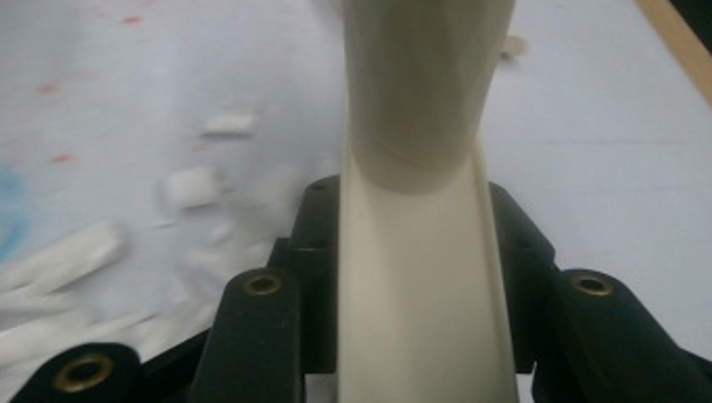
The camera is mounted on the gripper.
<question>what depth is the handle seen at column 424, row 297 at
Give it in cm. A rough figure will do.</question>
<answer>8cm</answer>
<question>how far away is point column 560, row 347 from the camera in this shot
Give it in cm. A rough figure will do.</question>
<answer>7cm</answer>
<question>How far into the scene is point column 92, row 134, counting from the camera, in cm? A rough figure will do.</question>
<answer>15cm</answer>
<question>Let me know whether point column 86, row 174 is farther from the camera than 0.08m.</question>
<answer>Yes</answer>
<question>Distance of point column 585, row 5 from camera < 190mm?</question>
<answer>No</answer>
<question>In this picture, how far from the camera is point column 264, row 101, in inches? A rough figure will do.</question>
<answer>7in</answer>
